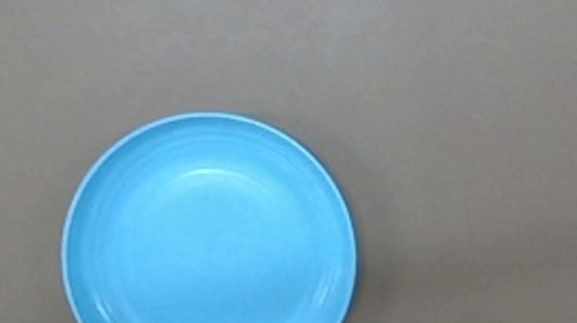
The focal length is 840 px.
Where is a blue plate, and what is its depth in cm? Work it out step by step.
Pixel: (207, 259)
Opposite edges: (63, 257), (354, 257)
Apparent size = 354 − 63 = 291 px
Physical size ≈ 19.6 cm
Depth = focal length × physical size / apparent size = 840 × 19.6 / 291 = 56.6 cm
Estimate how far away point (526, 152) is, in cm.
57.9
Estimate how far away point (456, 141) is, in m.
0.579
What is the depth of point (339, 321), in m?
0.565
